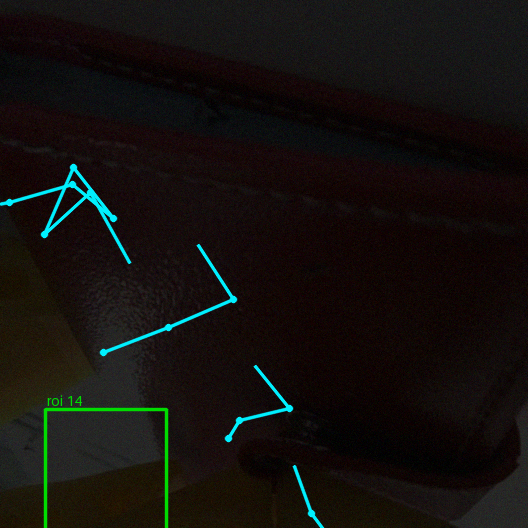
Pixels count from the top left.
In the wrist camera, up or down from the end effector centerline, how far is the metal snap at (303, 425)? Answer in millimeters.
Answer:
Up by 15 mm.
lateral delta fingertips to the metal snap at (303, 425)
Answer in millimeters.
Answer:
Right by 4 mm.
